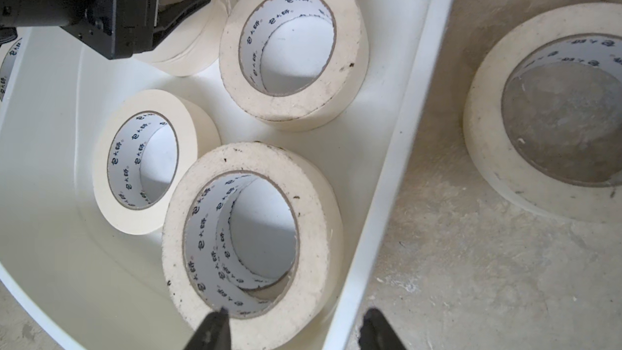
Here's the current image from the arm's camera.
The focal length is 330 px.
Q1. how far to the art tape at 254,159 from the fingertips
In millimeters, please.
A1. 120 millimeters.

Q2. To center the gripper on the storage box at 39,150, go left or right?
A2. Left.

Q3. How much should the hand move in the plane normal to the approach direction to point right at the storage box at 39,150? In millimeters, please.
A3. 235 millimeters left and 60 millimeters down.

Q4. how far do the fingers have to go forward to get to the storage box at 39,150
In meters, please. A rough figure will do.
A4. 0.21 meters.

